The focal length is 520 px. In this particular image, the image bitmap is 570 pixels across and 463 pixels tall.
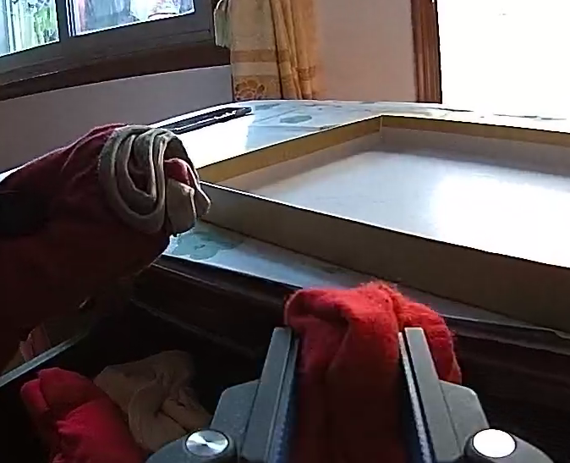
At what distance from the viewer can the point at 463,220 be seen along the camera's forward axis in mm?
310

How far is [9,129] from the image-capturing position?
1.62m

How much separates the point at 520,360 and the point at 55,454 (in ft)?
0.86

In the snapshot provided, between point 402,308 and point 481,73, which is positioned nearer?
point 402,308

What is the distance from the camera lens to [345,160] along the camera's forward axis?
1.569 ft

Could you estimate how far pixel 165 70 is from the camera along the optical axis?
1391mm

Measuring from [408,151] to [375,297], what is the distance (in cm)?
39.2

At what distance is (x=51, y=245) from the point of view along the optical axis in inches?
7.51

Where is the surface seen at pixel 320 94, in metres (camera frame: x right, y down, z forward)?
(0.091, -0.359, 1.330)

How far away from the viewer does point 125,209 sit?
0.574ft

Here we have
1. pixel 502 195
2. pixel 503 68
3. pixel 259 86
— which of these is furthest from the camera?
pixel 503 68

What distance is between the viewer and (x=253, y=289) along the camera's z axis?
0.27m

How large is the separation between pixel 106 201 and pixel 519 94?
2.87 meters

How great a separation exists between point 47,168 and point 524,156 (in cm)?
37.6

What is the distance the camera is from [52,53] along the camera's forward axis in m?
1.57

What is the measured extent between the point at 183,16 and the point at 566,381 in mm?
1449

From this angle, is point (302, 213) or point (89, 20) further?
point (89, 20)

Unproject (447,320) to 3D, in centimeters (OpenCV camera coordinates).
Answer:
(6.8, 3.8, 20.9)

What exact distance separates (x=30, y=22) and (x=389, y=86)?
1.30 meters

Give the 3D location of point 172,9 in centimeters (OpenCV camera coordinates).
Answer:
(-35.3, -66.4, 145.3)

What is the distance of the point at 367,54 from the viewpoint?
1.28 m

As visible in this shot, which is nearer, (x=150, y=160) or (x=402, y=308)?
(x=402, y=308)

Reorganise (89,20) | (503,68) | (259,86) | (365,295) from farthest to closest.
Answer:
(503,68) > (89,20) > (259,86) > (365,295)
